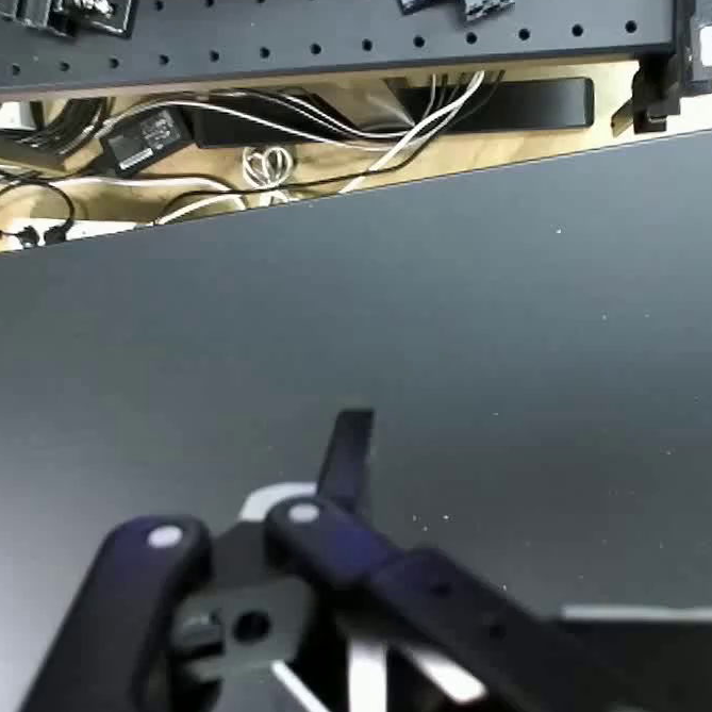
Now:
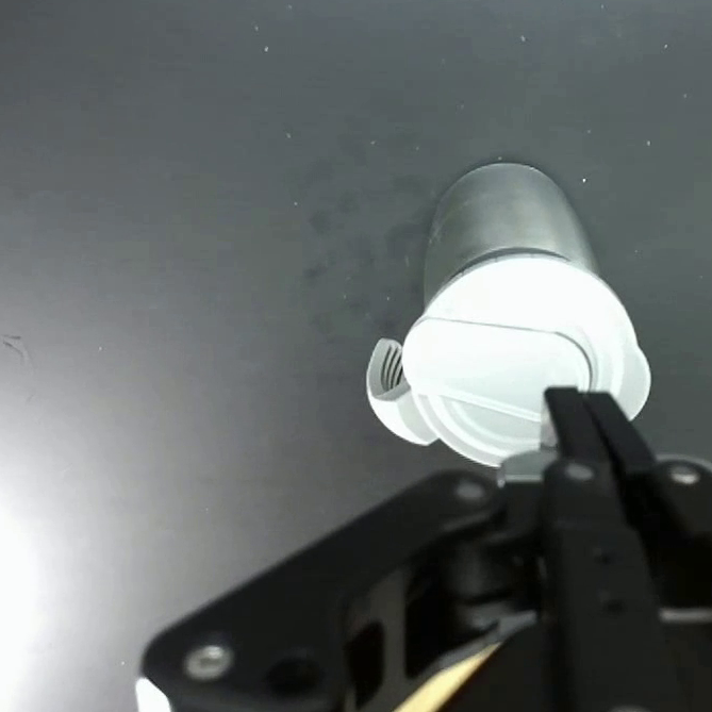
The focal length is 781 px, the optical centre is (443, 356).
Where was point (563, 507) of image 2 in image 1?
on the gripper
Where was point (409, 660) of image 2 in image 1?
on the gripper
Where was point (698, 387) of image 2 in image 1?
out of view
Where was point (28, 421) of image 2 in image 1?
out of view
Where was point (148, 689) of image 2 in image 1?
on the gripper
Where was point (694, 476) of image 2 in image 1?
on the gripper
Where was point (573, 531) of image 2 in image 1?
on the gripper
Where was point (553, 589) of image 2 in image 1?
on the gripper
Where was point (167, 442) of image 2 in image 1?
out of view
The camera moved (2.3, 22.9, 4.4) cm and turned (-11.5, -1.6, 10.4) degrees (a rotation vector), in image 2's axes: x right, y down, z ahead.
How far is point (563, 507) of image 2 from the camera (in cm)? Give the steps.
Match in image 1: it moves with the camera, so can't triangulate
Depth by eye ≈ 11.5 cm
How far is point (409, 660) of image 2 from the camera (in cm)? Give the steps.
Match in image 1: it moves with the camera, so can't triangulate
Depth by eye ≈ 11.6 cm
